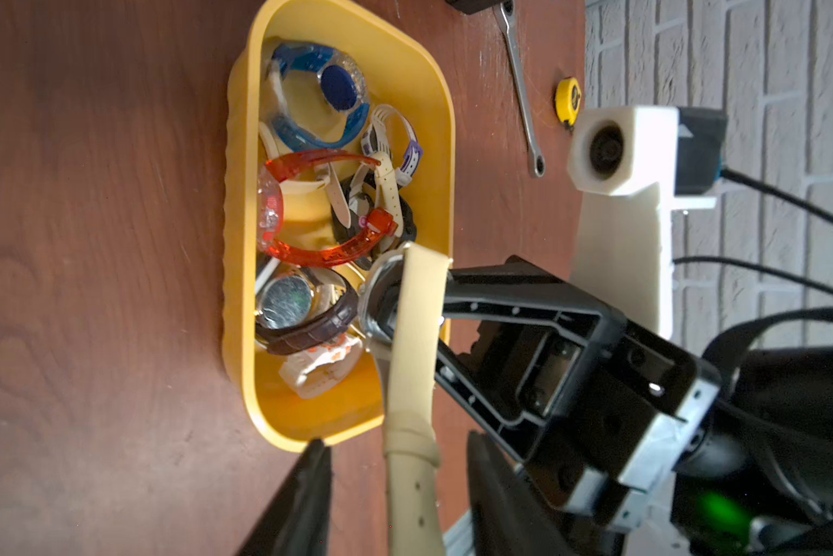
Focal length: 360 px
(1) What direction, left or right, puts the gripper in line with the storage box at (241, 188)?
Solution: Left
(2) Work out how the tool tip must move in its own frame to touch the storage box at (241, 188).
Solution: Left 3.4 in, then up 0.9 in, then forward 4.8 in
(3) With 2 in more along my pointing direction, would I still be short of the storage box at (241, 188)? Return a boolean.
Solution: True
